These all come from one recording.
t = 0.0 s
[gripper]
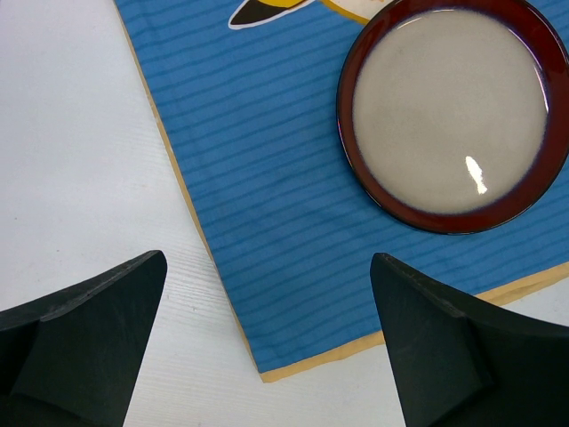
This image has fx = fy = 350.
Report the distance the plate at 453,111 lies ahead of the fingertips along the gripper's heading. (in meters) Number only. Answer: 0.177
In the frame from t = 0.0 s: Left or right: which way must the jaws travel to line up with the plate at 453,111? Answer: right
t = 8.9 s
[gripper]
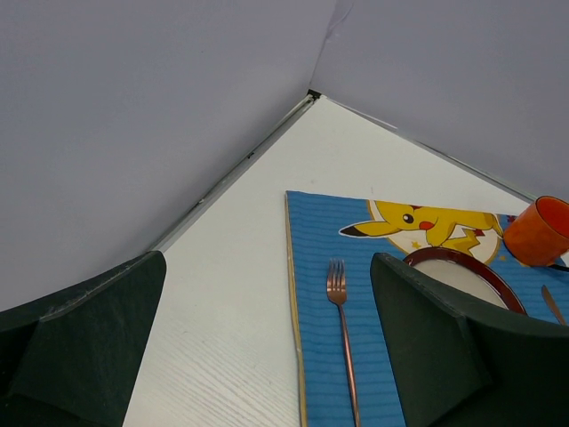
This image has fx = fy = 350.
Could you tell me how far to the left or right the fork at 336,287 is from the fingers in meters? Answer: right 0.079
